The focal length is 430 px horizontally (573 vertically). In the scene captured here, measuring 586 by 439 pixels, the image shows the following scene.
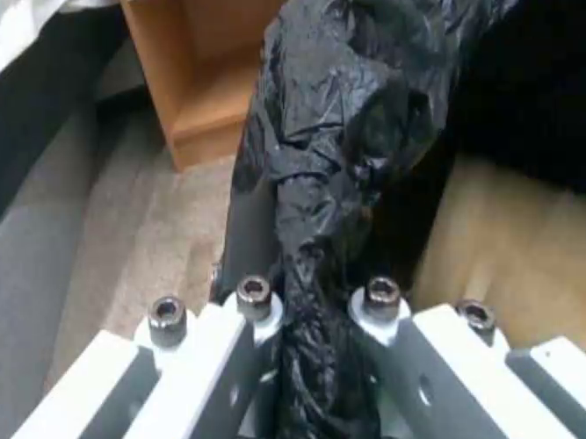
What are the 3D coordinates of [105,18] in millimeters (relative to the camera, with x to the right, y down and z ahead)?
(-355, -285, 775)

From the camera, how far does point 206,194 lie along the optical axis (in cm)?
76.8

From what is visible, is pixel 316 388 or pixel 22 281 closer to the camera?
pixel 316 388

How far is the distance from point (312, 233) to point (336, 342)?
0.020 meters

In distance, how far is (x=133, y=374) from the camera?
0.268 ft

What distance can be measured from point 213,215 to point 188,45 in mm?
389

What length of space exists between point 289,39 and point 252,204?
37mm

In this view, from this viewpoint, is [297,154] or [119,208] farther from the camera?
[119,208]

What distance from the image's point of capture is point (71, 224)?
73.4cm

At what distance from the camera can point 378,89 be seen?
0.355 feet

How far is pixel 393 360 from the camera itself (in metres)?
0.095

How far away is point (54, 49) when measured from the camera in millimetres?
595

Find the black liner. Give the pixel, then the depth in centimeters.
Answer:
(344, 90), 11.0 centimeters

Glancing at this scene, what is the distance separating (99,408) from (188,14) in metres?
0.997

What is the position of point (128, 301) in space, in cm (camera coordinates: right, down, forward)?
(-24.8, 9.3, 63.3)

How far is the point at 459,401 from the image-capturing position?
0.076m

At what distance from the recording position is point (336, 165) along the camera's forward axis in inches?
4.22
